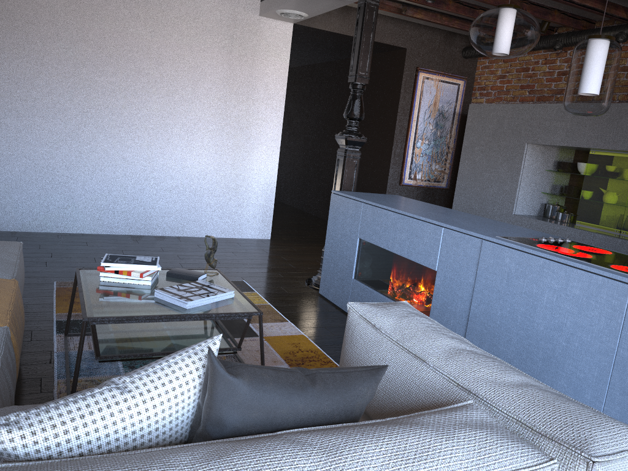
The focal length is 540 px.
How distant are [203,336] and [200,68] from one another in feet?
12.4

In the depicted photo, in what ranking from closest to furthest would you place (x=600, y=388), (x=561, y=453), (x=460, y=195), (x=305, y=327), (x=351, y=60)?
(x=561, y=453) < (x=600, y=388) < (x=305, y=327) < (x=351, y=60) < (x=460, y=195)

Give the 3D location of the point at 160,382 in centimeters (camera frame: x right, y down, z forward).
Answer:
(-30, 28, 107)

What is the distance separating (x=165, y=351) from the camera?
93.9 inches

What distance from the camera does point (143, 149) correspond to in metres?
5.56

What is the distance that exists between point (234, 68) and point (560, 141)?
3.34 metres

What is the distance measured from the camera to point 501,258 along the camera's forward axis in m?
2.60

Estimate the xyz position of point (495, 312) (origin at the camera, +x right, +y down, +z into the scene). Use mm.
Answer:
(876, 354, 2620)

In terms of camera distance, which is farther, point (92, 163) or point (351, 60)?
point (92, 163)

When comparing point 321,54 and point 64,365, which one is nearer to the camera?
point 64,365

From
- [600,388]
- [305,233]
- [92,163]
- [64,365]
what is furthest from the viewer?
[305,233]

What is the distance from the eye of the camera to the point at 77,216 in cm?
543

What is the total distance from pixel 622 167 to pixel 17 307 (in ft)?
15.9

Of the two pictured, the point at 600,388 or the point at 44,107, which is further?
the point at 44,107

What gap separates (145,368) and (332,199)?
3166 mm

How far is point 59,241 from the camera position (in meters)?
5.03

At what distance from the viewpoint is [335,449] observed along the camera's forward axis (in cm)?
100

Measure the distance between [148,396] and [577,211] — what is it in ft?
16.8

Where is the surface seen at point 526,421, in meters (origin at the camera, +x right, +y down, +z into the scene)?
(0.49, 0.42, 1.25)

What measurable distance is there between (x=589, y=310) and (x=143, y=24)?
15.8ft

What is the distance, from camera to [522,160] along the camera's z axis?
5.46 meters

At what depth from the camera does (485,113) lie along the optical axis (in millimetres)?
5942

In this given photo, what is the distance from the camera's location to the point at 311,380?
3.88 ft
